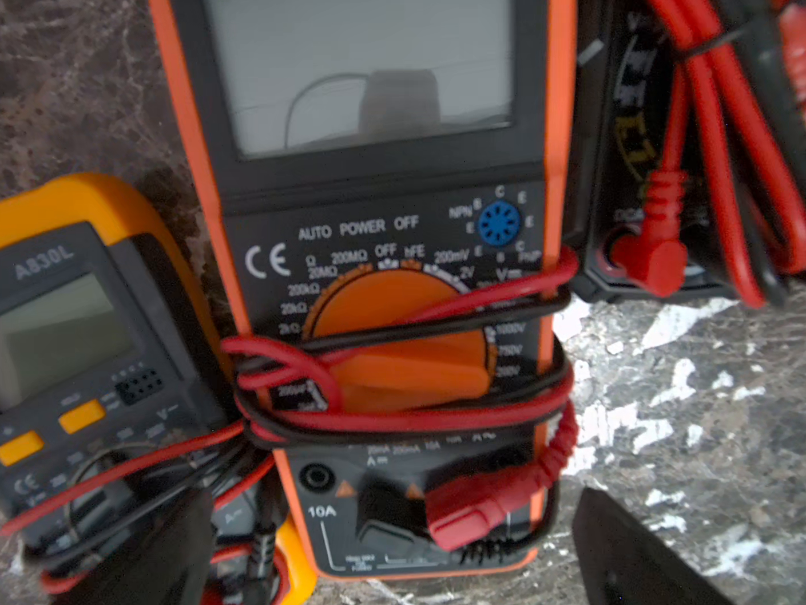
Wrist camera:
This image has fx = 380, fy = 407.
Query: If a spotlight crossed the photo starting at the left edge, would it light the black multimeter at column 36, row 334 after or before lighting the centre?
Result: before
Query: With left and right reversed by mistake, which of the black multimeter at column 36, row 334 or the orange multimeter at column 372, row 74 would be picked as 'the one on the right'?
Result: the black multimeter
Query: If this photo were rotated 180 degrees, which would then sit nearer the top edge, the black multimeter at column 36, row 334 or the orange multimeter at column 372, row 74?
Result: the black multimeter
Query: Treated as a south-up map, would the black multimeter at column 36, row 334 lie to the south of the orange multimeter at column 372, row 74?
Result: no
